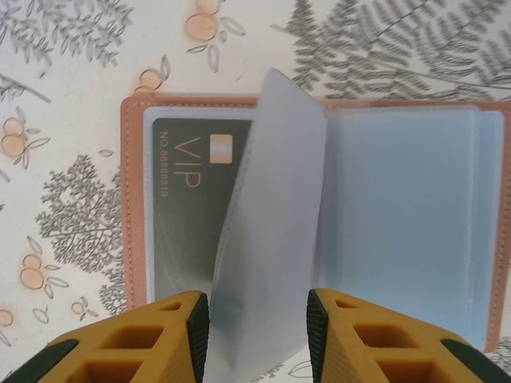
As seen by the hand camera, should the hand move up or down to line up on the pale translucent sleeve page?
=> up
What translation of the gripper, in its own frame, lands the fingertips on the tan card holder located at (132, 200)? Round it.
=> 5 cm left, then 1 cm up, then 5 cm forward
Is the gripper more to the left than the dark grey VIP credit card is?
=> no
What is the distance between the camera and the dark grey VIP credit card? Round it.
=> 13 cm
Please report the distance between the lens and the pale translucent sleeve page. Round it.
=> 11 cm
